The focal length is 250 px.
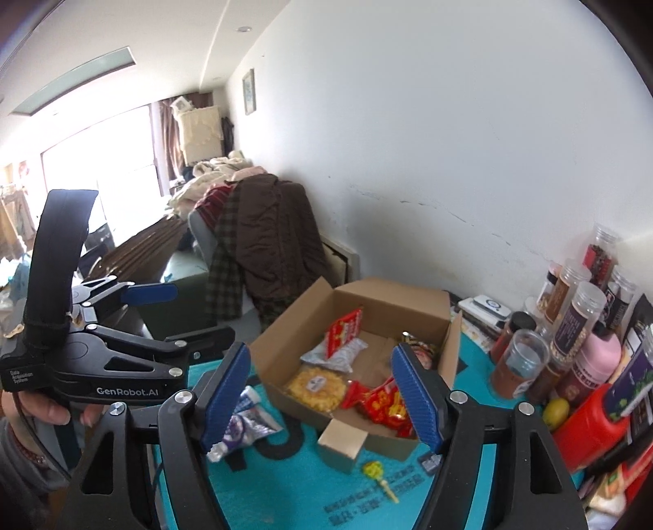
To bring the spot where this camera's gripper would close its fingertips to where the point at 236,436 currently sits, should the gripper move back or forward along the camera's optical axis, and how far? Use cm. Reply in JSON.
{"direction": "forward", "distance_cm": 15.7}

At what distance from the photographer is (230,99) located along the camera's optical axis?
7.003ft

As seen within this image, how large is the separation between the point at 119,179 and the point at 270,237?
332.0cm

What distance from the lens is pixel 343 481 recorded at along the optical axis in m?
0.26

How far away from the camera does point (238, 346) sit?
0.10m

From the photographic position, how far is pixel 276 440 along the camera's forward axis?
31.4cm

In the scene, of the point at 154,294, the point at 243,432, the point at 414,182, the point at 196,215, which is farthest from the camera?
the point at 196,215

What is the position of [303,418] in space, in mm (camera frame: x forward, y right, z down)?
(325, -27, 204)

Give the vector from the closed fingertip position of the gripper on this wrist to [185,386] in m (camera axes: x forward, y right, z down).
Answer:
(-0.029, -0.067, 0.015)

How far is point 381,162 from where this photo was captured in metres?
0.72

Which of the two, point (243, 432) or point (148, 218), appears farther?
point (148, 218)

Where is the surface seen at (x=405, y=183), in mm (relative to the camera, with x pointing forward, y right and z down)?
(666, 242, -277)

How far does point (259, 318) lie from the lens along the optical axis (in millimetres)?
926

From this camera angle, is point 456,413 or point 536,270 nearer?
point 456,413

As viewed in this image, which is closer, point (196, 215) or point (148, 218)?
point (196, 215)

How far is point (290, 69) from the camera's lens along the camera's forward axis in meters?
0.96

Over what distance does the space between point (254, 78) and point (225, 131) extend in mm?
1188

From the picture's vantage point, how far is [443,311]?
0.44 metres

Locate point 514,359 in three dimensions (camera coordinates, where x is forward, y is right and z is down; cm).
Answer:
(29.3, 30.1, 12.7)

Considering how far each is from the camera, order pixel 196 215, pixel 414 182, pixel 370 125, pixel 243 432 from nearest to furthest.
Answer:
pixel 243 432, pixel 414 182, pixel 370 125, pixel 196 215

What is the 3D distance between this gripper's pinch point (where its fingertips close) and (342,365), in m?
0.28

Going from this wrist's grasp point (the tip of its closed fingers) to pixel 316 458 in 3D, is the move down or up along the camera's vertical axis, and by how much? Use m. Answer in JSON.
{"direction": "down", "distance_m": 0.219}

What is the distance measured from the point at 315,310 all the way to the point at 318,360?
88 millimetres

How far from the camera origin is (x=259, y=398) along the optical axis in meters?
0.36

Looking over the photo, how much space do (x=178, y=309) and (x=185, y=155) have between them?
229.3cm

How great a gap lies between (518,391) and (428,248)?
46.9 centimetres

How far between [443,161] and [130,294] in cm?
66.0
